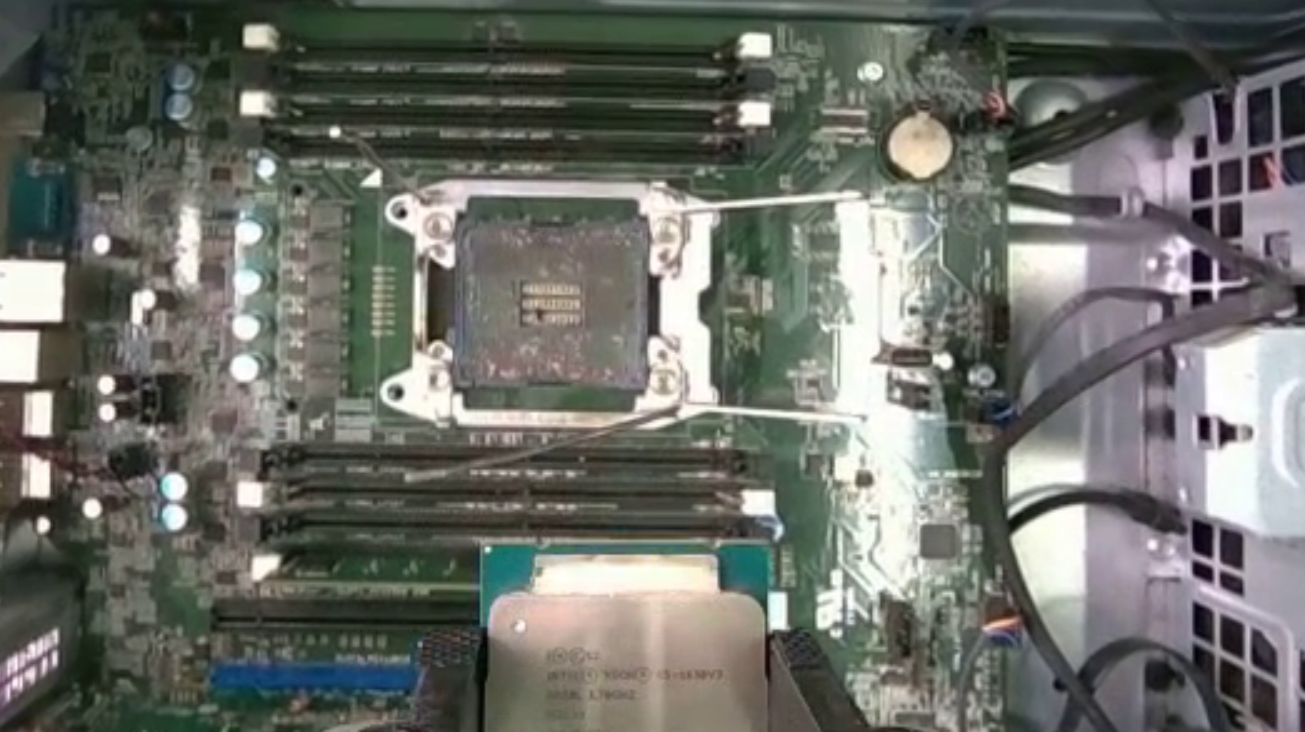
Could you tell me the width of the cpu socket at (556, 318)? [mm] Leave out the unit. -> 86
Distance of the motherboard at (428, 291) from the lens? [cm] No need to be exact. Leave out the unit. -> 30
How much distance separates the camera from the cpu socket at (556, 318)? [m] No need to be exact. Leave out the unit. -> 0.30
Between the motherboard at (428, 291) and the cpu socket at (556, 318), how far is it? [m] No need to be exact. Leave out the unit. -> 0.04
